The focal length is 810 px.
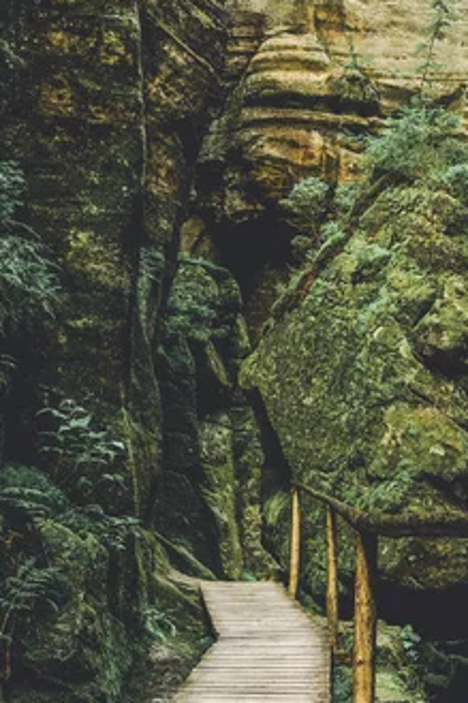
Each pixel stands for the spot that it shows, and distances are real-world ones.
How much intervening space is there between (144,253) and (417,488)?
15.3ft

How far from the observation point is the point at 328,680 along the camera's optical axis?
272 inches

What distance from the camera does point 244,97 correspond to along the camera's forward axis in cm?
2097

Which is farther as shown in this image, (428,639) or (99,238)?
(428,639)

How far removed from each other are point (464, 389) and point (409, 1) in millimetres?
16639

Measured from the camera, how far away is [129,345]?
8.36 meters

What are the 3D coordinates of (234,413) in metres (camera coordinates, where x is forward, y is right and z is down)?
(18.26, 0.02, 1.32)

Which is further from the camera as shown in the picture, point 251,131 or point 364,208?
point 251,131

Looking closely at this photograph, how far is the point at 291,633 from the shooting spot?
28.5 feet

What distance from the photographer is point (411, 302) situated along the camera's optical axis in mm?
12188

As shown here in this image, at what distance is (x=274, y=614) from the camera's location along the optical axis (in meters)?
9.74

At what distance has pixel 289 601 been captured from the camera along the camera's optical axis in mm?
10592

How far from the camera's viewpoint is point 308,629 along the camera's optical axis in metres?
8.86

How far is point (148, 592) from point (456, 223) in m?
7.39

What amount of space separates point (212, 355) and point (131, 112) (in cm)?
996

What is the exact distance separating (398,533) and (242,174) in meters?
16.9

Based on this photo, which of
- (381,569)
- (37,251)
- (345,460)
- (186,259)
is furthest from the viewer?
(186,259)

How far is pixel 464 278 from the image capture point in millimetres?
12217

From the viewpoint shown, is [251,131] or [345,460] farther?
[251,131]

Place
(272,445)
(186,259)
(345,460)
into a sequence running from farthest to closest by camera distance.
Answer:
(186,259) > (272,445) > (345,460)

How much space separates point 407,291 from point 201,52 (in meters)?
4.91

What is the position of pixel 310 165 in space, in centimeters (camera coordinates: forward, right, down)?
(2032, 197, -477)

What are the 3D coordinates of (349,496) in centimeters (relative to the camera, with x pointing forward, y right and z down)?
(1125, 157, 194)
